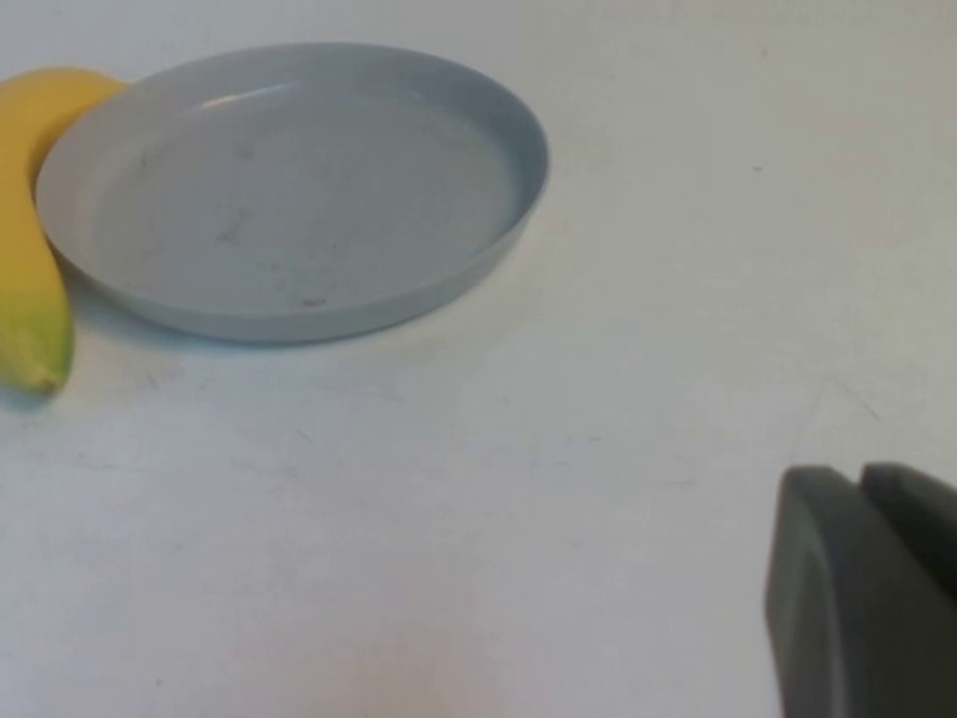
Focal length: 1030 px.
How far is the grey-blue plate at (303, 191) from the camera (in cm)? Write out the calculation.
Real size ≈ 16.4 cm
Opposite edges: (37, 204), (542, 183)
Apparent size = sqrt((542 - 37)^2 + (204 - 183)^2) = 505 px
Distance = focal length * real size / apparent size = 1030 * 16.4 / 505 = 33.4 cm
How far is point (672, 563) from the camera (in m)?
0.255
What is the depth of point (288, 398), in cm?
29.6
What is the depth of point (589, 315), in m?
0.324
